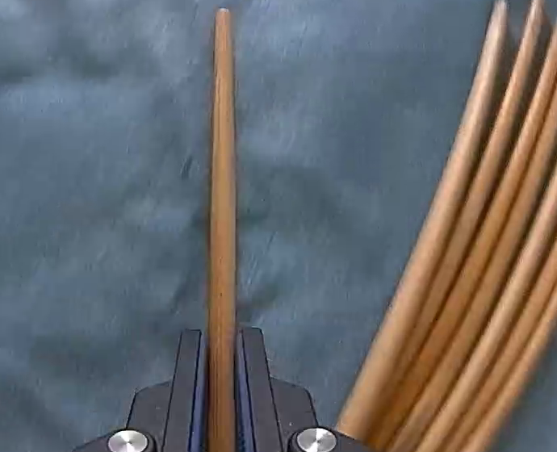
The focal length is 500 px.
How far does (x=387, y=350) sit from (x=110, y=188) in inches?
3.51

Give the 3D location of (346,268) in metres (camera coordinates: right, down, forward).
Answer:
(0.020, 0.012, 0.141)

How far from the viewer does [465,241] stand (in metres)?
0.148

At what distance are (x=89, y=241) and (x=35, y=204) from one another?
2.0 centimetres

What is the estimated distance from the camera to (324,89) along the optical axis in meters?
0.155

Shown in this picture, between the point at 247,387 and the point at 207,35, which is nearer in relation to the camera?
the point at 247,387

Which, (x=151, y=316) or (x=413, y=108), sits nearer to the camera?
(x=151, y=316)

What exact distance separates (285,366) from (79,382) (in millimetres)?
55

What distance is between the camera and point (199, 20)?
0.153 metres

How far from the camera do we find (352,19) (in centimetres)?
16.5

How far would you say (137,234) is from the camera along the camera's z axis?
13.1 cm

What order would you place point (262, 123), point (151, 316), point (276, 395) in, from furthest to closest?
point (262, 123), point (151, 316), point (276, 395)

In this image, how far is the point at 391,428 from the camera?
0.429 ft

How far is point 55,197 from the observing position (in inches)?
5.08

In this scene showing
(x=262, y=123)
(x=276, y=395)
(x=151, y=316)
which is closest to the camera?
(x=276, y=395)

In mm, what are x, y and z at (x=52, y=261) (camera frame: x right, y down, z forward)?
(-61, 10, 124)

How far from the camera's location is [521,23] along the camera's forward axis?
0.607ft

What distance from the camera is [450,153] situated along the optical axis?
158 millimetres

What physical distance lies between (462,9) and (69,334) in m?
0.185

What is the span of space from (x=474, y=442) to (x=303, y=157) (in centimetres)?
10.1

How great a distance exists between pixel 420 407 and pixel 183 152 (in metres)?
0.101

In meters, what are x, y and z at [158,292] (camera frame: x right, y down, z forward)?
(-0.032, 0.018, 0.128)

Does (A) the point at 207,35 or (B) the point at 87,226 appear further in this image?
(A) the point at 207,35
